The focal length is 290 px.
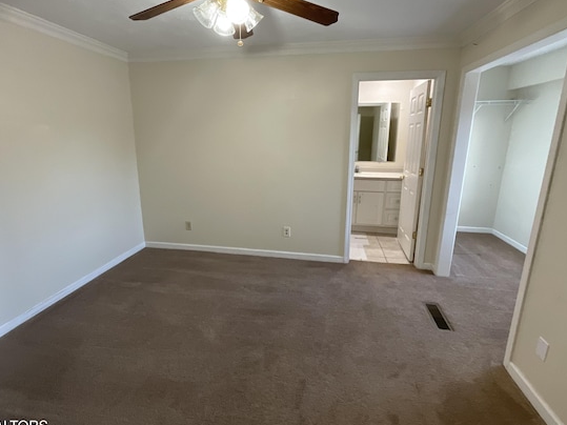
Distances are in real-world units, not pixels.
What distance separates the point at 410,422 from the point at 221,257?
2.51 meters

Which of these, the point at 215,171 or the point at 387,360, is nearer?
the point at 387,360

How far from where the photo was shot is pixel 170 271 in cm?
319

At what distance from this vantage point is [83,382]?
5.96 ft

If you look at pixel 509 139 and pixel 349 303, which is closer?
pixel 349 303

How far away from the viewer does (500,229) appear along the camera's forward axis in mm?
4377

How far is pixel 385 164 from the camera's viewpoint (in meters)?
4.55

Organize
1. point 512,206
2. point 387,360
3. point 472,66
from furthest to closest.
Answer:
point 512,206 > point 472,66 > point 387,360

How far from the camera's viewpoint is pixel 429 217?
10.3 feet

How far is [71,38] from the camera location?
243cm

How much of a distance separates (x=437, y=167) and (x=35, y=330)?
3.86m

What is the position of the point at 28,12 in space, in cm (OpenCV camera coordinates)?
(-189, -149, 200)

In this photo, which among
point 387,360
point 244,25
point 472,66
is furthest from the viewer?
point 472,66

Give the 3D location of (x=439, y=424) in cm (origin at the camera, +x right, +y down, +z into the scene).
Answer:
(82, 112, 160)

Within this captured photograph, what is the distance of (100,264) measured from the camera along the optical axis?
3115 millimetres

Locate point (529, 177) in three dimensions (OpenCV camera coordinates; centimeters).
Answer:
(323, -47, 380)

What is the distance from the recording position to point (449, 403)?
1.72m

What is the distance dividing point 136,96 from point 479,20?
3463 millimetres

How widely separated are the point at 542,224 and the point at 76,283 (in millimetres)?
3741

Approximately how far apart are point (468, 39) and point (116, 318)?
388cm

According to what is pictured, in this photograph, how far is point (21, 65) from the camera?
2.09 metres

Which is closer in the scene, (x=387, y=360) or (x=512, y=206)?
(x=387, y=360)

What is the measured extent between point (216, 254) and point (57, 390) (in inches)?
80.7
